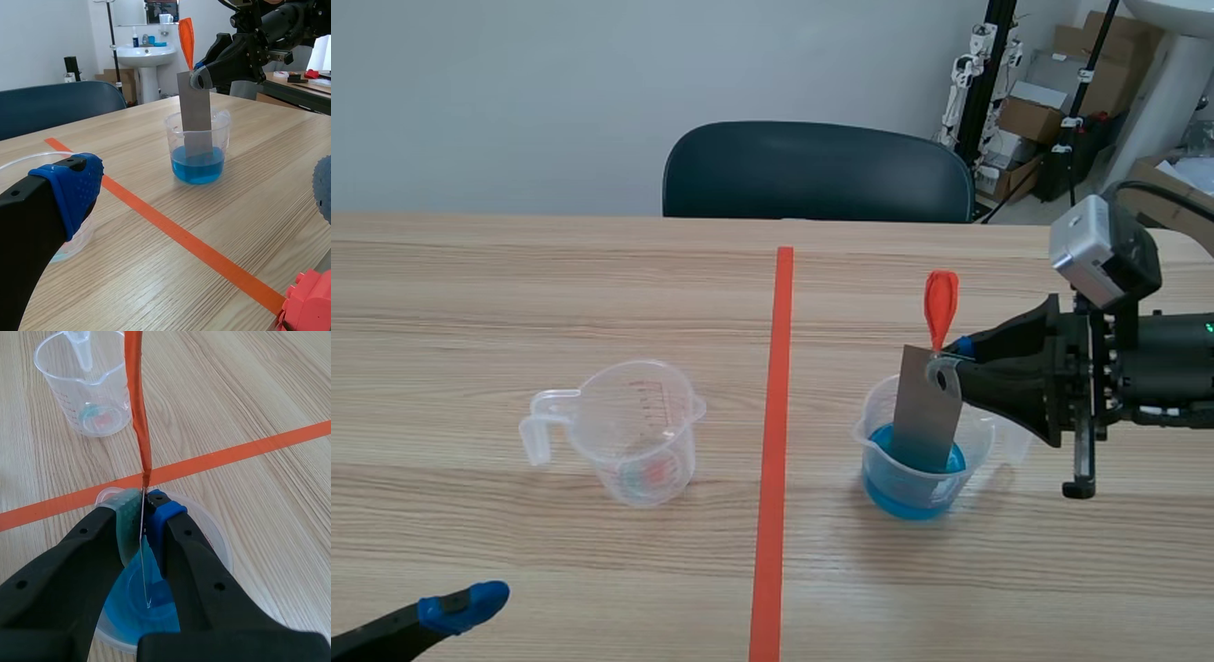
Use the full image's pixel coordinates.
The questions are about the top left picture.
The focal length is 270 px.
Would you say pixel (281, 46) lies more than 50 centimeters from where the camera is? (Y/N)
N.
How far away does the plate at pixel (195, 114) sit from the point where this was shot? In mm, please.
Maybe 358 millimeters.
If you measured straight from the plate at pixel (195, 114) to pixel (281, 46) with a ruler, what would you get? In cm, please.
My estimate is 13.1 centimeters.
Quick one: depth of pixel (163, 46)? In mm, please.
I'd say 2554 millimeters.
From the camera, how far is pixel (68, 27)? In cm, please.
It's roughly 231.1 centimeters from the lens.
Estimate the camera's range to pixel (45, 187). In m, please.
I'd estimate 0.084 meters.
